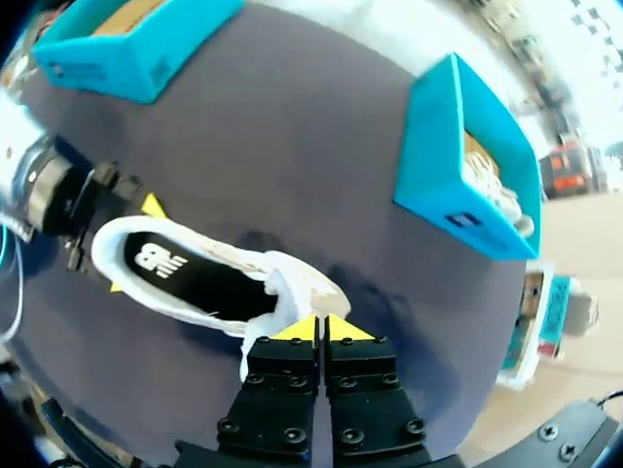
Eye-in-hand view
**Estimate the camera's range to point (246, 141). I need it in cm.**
Point (246, 141) sits about 28.7 cm away.

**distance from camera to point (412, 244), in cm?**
Its depth is about 36.1 cm.

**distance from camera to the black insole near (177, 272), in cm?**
Looks like 21.8 cm.

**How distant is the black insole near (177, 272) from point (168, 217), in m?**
Around 0.080 m.

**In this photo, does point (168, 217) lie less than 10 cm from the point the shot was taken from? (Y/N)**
N

